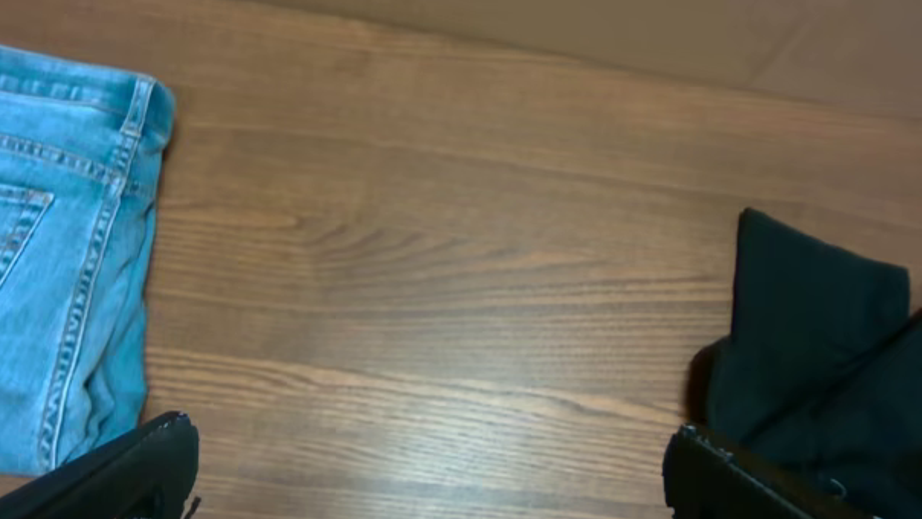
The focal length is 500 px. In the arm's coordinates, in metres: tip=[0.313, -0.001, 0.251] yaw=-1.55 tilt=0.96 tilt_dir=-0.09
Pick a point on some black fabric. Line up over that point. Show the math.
Black fabric: pixel (815, 391)
Spot straight below the gripper: (370, 502)
Gap right in the picture ≈ 0.359 m
Gap up in the picture ≈ 0.088 m
Picture right, in the arm's axes = (cos(yaw), sin(yaw)) = (cos(-1.55), sin(-1.55)) = (0.021, -1.000)
Picture up, in the arm's axes = (-sin(yaw), cos(yaw)) = (1.000, 0.021)
Move = gap right × picture right + gap up × picture up = 0.359 × (0.021, -1.000) + 0.088 × (1.000, 0.021) = (0.096, -0.357) m
Goal = tip + move = (0.313, -0.001) + (0.096, -0.357) = (0.409, -0.358) m
Length of the move = √(0.096² + (-0.357)²) = 0.370 m
Lined up before the move (within 0.02 m)? 0.370 ≥ 0.02, so no
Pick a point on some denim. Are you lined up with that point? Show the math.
Denim: pixel (58, 124)
Spot straight below the gripper: (370, 502)
Gap right in the picture ≈ -0.243 m
Gap up in the picture ≈ 0.237 m
Picture right, in the arm's axes = (cos(yaw), sin(yaw)) = (cos(-1.55), sin(-1.55)) = (0.021, -1.000)
Picture up, in the arm's axes = (-sin(yaw), cos(yaw)) = (1.000, 0.021)
Move = gap right × picture right + gap up × picture up = -0.243 × (0.021, -1.000) + 0.237 × (1.000, 0.021) = (0.232, 0.248) m
Goal = tip + move = (0.313, -0.001) + (0.232, 0.248) = (0.545, 0.247) m
Length of the move = √(0.232² + 0.248²) = 0.340 m
Lined up (within 0.02 m)? 0.340 ≥ 0.02, so no
